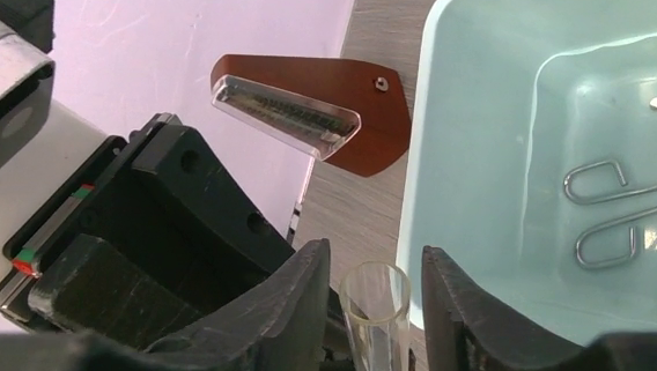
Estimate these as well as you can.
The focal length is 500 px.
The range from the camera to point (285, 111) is 19.5 inches.
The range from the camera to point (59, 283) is 5.4 inches.
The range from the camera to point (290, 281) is 4.3 inches.
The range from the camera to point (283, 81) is 19.1 inches.
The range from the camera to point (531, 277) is 14.1 inches.
